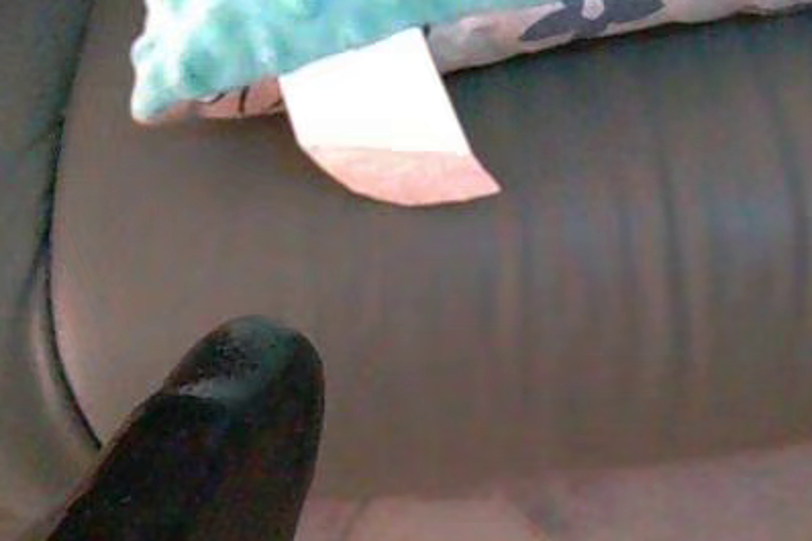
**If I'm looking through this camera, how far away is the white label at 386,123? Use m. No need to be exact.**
I'd estimate 0.24 metres.

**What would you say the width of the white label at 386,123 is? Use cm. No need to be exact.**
5 centimetres wide.

